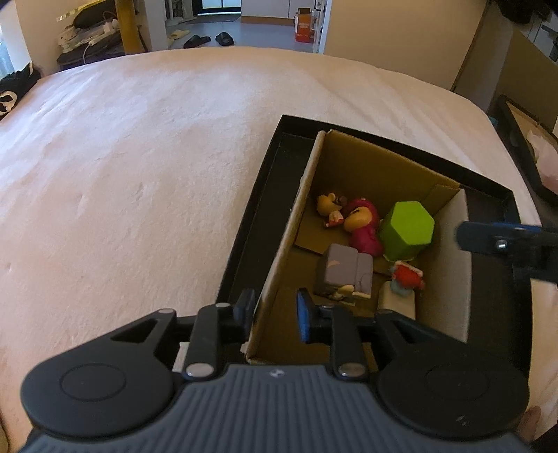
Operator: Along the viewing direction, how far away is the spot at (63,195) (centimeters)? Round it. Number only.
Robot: 29
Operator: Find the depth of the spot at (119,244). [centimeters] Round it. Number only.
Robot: 26
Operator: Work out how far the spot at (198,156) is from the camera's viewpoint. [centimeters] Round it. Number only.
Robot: 33
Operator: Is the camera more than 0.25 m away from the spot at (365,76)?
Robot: yes
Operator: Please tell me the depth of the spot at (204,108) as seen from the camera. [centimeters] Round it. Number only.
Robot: 40
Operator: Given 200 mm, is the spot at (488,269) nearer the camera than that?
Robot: no
